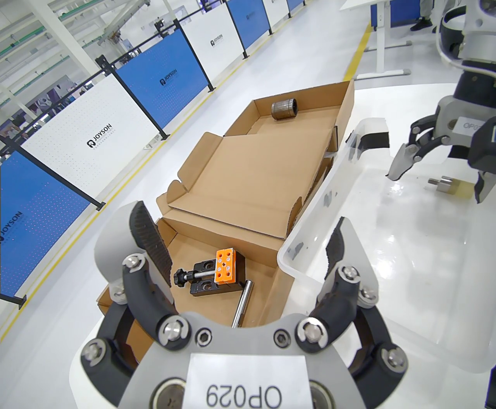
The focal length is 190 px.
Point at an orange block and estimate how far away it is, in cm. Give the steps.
Pixel: (226, 257)
Edge pixels: (224, 249), (225, 283)
Apparent size = √((225 − 224)² + (283 − 249)²) = 34 px
True size ≈ 5.6 cm
Distance = focal length × true size / apparent size = 190 × 5.6 / 34 = 31.3 cm
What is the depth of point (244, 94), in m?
2.798
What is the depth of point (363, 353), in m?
0.068
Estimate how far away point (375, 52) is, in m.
2.123
